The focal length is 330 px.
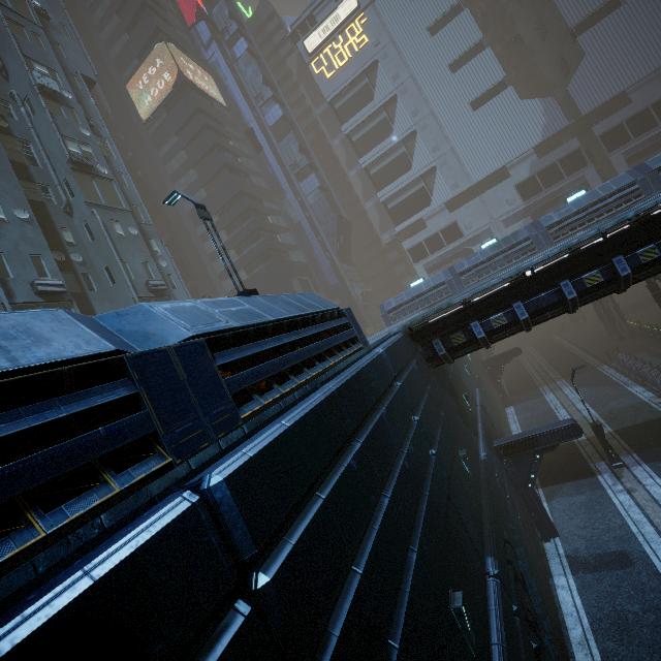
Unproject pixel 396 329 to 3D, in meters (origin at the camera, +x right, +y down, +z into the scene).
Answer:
(2.20, -0.02, 11.09)

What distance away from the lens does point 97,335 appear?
3.28 meters

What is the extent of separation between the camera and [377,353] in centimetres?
793

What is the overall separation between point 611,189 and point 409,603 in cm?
2578

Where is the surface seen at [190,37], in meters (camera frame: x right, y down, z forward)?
(-20.95, -43.83, 49.47)

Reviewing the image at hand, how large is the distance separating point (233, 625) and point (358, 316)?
44583mm

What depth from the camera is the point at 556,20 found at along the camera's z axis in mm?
41094

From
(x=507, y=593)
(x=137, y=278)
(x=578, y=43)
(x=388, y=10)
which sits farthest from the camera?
(x=388, y=10)

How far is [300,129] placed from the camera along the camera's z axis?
53.1 metres

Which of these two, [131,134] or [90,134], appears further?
[131,134]

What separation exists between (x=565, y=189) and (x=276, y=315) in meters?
50.2

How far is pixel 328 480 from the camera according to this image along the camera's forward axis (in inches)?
166

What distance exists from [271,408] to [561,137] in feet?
188

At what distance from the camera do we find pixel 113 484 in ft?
8.55

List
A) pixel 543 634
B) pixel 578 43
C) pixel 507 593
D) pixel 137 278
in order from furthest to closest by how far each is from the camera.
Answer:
pixel 578 43 → pixel 137 278 → pixel 543 634 → pixel 507 593

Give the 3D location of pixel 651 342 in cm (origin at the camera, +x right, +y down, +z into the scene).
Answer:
(2928, 108, 3017)

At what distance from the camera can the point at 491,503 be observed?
10469mm

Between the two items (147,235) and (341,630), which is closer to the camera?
(341,630)

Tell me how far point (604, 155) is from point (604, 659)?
165 ft

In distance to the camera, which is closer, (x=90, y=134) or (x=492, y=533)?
(x=492, y=533)

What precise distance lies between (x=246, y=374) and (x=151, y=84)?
55.7m

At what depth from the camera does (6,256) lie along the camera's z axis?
15219 millimetres

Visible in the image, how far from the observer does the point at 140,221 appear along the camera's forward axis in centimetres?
2520
